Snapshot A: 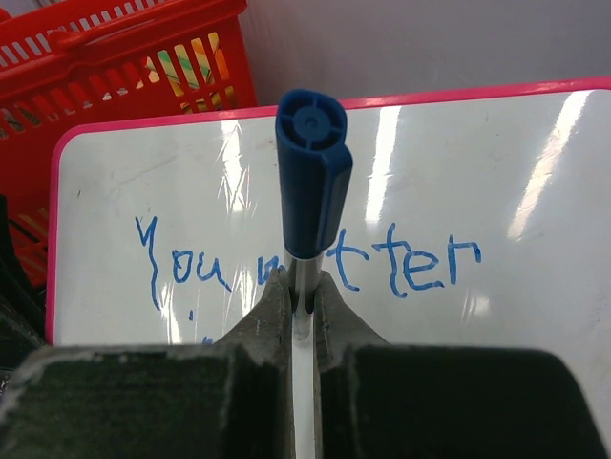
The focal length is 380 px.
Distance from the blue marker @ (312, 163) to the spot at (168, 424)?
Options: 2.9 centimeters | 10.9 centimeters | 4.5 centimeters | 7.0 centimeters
4.5 centimeters
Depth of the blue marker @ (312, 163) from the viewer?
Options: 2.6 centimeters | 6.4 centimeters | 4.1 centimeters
6.4 centimeters
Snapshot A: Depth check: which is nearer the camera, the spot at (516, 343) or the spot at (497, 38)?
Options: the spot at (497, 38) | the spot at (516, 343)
the spot at (516, 343)
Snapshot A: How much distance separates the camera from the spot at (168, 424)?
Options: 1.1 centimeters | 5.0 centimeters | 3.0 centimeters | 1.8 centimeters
3.0 centimeters
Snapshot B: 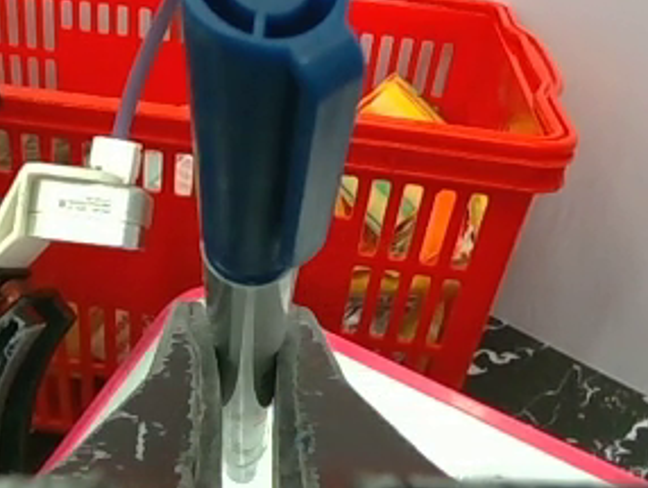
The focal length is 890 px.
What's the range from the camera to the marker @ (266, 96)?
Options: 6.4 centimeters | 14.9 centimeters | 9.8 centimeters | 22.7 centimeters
6.4 centimeters
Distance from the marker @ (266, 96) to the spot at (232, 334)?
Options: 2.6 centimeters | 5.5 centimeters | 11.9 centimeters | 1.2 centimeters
5.5 centimeters
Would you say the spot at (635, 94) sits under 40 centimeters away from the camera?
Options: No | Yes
No
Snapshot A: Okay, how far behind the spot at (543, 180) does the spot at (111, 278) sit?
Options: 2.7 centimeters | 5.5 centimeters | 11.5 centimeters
5.5 centimeters
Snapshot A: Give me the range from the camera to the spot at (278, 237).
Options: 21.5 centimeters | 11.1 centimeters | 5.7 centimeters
21.5 centimeters
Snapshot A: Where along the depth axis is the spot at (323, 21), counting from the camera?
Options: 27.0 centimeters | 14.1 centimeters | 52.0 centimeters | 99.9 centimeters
52.0 centimeters
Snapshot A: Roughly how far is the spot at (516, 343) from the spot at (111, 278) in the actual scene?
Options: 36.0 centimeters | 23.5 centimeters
23.5 centimeters
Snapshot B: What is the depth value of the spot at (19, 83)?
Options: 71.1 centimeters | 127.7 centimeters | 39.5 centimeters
71.1 centimeters
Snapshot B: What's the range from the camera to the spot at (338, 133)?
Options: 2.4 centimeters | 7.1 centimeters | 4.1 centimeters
7.1 centimeters
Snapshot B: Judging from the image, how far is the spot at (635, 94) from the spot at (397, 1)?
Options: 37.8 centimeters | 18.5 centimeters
18.5 centimeters
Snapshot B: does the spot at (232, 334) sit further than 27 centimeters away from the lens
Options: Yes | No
No
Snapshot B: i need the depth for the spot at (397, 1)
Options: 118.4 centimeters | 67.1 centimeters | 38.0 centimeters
67.1 centimeters
